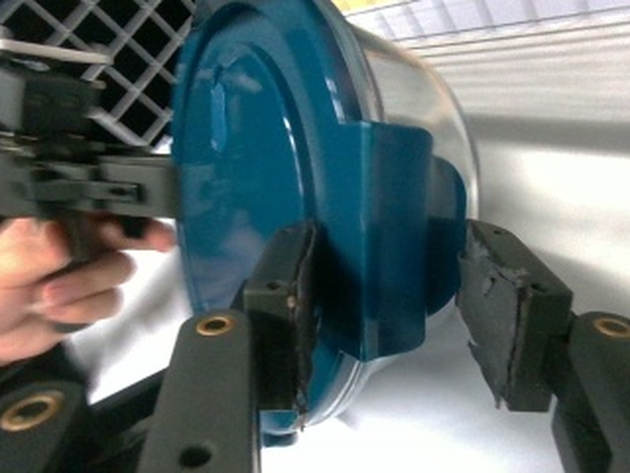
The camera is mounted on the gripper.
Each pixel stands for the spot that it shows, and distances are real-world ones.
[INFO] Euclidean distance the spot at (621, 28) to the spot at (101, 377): 38 centimeters
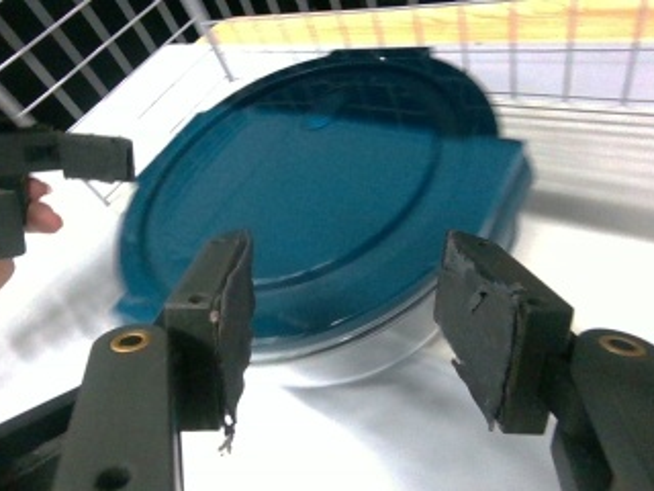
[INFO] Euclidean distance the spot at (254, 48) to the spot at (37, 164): 27 centimeters
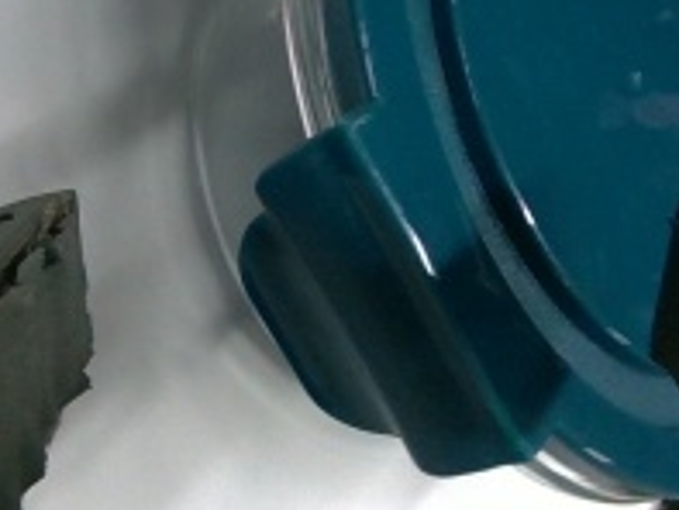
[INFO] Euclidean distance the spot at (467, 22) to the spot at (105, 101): 7 centimeters
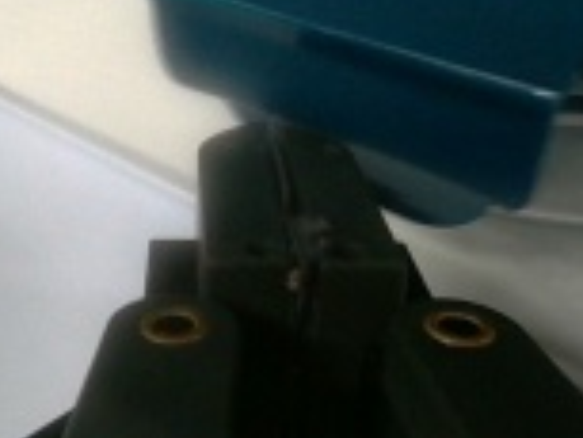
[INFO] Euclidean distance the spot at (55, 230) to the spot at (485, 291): 10 centimeters
